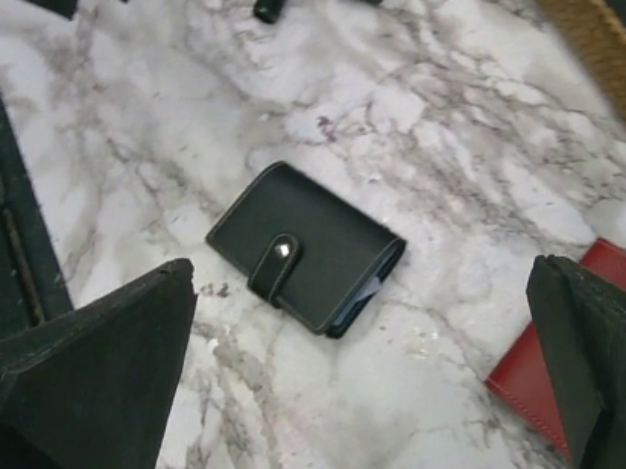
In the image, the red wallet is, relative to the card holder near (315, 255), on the right.
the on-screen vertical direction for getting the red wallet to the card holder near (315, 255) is up
